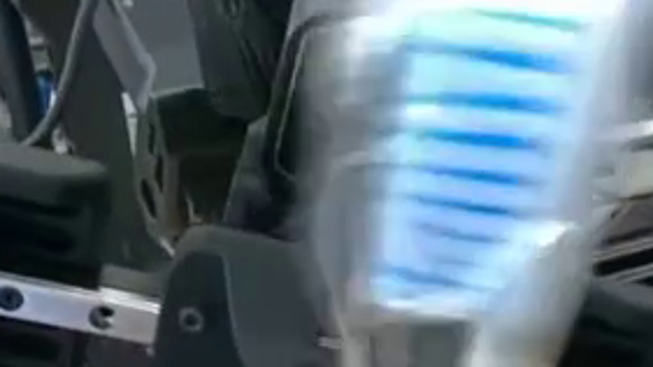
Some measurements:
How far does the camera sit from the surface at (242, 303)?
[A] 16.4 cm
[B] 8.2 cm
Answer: A
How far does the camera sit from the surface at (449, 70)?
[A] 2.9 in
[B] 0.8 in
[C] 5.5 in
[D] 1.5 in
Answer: A
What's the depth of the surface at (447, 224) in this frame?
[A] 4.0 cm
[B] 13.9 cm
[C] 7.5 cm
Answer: C
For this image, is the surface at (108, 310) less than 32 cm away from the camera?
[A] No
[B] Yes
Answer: B
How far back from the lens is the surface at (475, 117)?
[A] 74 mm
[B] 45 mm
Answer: A
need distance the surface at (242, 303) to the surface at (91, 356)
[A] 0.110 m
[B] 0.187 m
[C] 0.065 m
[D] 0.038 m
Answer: D
